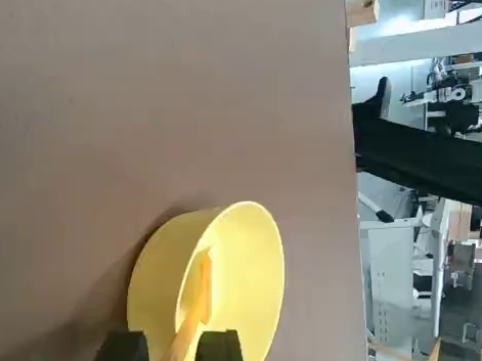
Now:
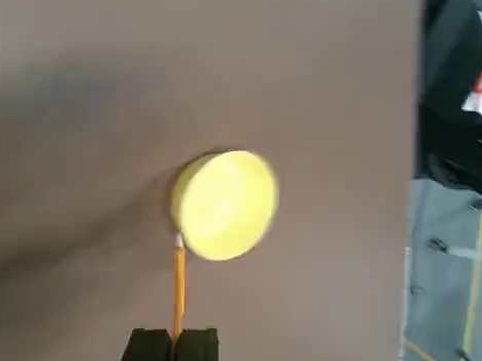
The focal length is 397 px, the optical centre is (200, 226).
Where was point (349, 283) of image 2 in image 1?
[329, 317]
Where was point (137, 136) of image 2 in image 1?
[34, 224]
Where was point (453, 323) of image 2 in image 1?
hidden
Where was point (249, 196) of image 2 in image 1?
[239, 266]
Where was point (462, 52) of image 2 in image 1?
hidden
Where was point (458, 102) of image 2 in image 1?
hidden
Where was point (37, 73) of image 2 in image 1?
out of view
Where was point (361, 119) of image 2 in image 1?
[315, 114]
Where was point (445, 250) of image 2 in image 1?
hidden
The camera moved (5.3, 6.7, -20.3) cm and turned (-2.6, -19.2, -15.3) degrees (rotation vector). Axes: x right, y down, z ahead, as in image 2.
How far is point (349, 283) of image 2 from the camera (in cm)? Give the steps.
Same point in image 1: (329, 317)
Lens distortion: small
With the camera's turn undone = (329, 317) rotated by (2.6, 19.2, 15.3) degrees = (462, 368)
Parallax in x = 462 − 349 = 113 px
Pixels from centre = 462 − 200 = 262 px
Depth = (focal length × move right − pixels from centre × move ahead) ÷ parallax = (397 × 5.3 − 262 × (-20.3)) ÷ 113 = (2104.1 − (-5318.6)) ÷ 113 = 7422.7 ÷ 113 = 65.7 cm
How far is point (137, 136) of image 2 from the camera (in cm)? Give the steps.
Same point in image 1: (34, 224)
Lens distortion: small
With the camera's turn undone = (34, 224) rotated by (2.6, 19.2, 15.3) degrees = (182, 183)
Parallax in y = 183 − 136 = 47 px
Pixels from centre = 183 − 226 = -43 px
Depth = (focal length × move down − pixels from centre × move ahead) ÷ parallax = (397 × 6.7 − (-43) × (-20.3)) ÷ 47 = (2659.9 − 872.9) ÷ 47 = 1787 ÷ 47 = 38.0 cm
